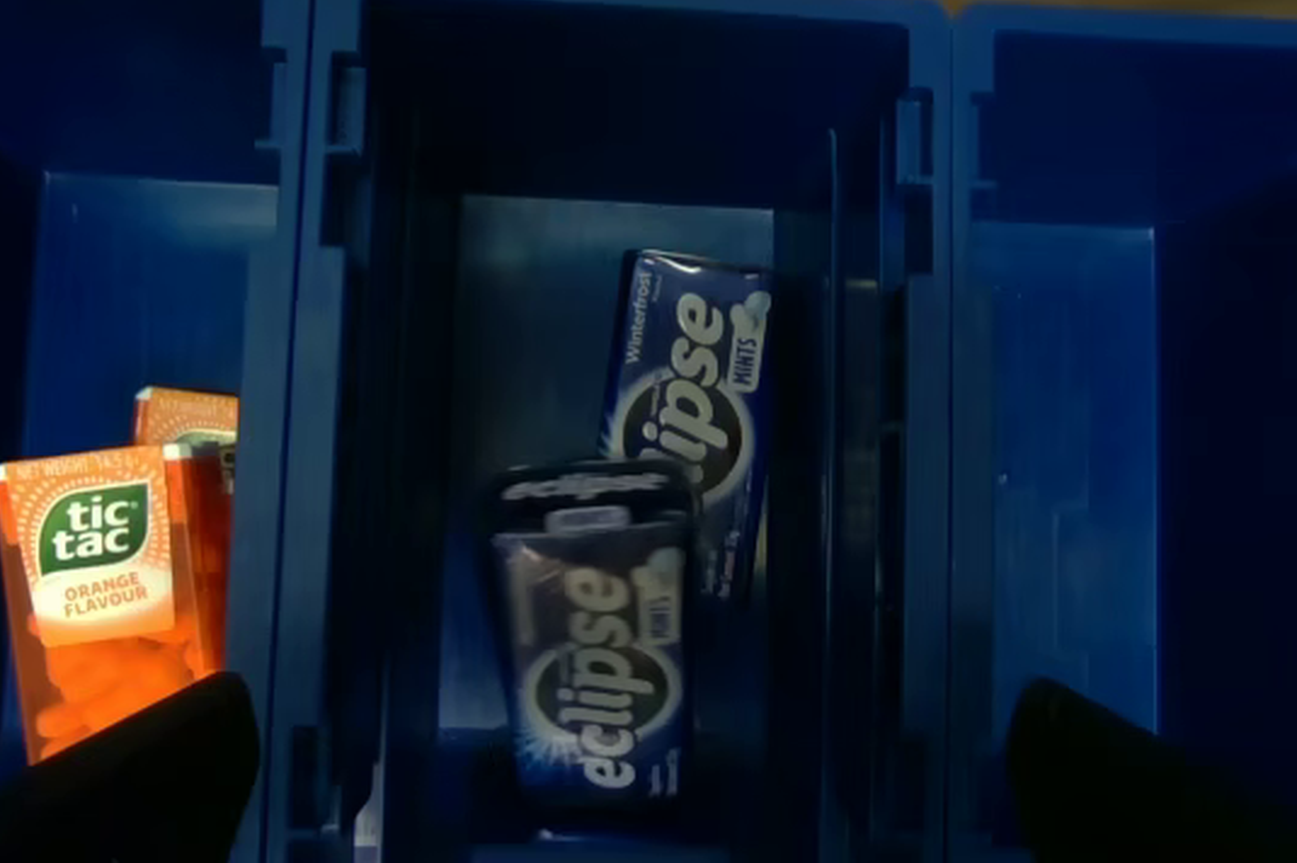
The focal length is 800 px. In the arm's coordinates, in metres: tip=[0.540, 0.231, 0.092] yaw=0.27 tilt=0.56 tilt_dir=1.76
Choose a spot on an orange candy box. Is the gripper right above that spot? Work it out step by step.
Orange candy box: at (98, 595)
Going straight down, the gripper lands at: (626, 614)
Gap right in the picture ≈ -0.097 m
Gap up in the picture ≈ 0.002 m
Picture right, in the arm's axes = (cos(yaw), sin(yaw)) = (cos(0.27), sin(0.27)) = (0.964, 0.267)
Picture up, in the arm's axes = (-sin(yaw), cos(yaw)) = (-0.267, 0.964)
Move = gap right * picture right + gap up * picture up = -0.097 * (0.964, 0.267) + 0.002 * (-0.267, 0.964) = (-0.094, -0.024) m
New position = tip + move = (0.540, 0.231) + (-0.094, -0.024) = (0.446, 0.207) m
Distance to move = sqrt((-0.094)^2 + (-0.024)^2) = 0.097 m
Lined up (within 0.02 m)? 0.097 >= 0.02, so no
